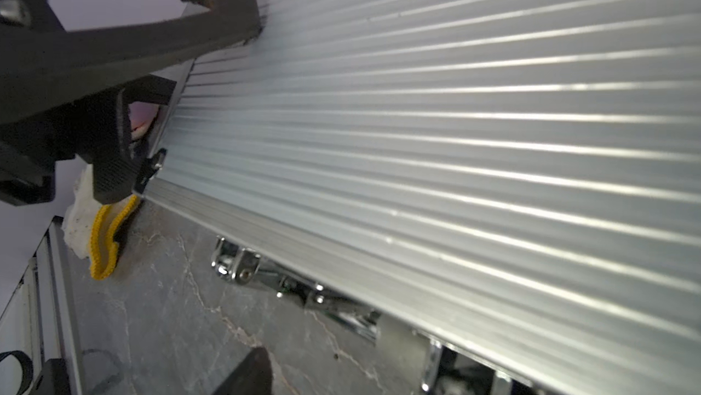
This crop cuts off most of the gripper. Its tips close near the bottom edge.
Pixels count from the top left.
Q: If we only count the gripper's forward direction, how far is the yellow cuff at pixel (104,250) from the fingertips?
A. 166 millimetres
B. 77 millimetres
C. 53 millimetres
D. 113 millimetres
A: A
Q: Is the yellow cuff at pixel (104,250) left or right of the gripper, and by how much?
A. right: 227 millimetres
B. left: 227 millimetres
A: B
